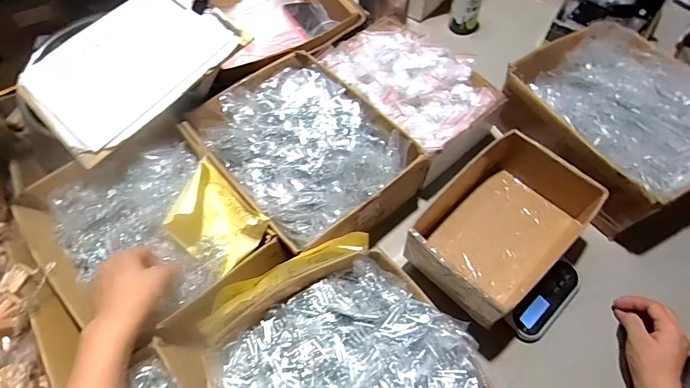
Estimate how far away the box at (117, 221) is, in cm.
58.5
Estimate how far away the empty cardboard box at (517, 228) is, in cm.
60.9
